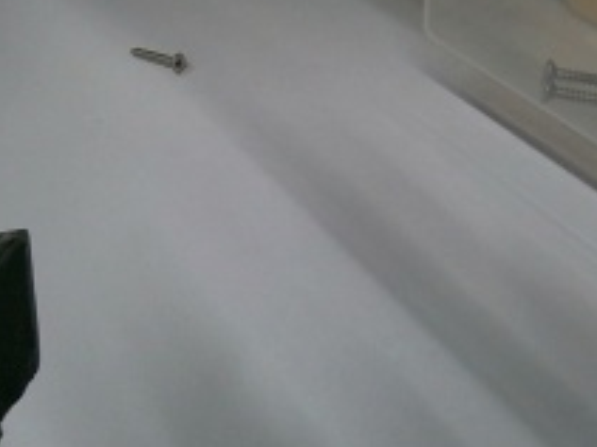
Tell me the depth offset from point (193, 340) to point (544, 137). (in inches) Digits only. 1.2
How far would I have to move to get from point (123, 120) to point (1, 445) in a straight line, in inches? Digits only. 4.2
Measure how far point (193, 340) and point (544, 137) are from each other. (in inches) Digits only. 4.6
